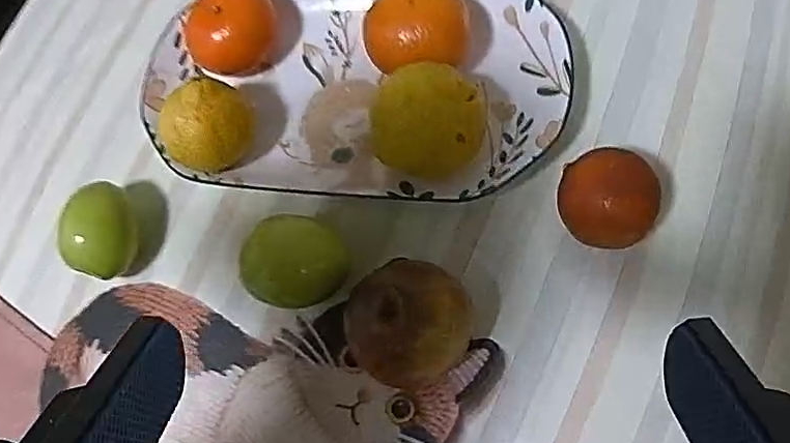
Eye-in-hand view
(1) Select right or left: which way should the oval patterned plate near (545, 56) move to be centred horizontally in this photo?
a: right b: left
Solution: b: left
(2) Is the brownish pear narrow enough for the fingers, given they open to 4 centimeters?
a: No b: Yes
Solution: a: No
(3) Express, in the camera's frame, the shift needed to bring the oval patterned plate near (545, 56) to the location of the brownish pear near (407, 322): left/right, up/down, forward/back.
a: 8 centimeters left, 14 centimeters up, 8 centimeters back b: 8 centimeters left, 14 centimeters down, 8 centimeters back c: 8 centimeters right, 14 centimeters down, 8 centimeters back d: 8 centimeters right, 14 centimeters up, 8 centimeters back
Solution: b: 8 centimeters left, 14 centimeters down, 8 centimeters back
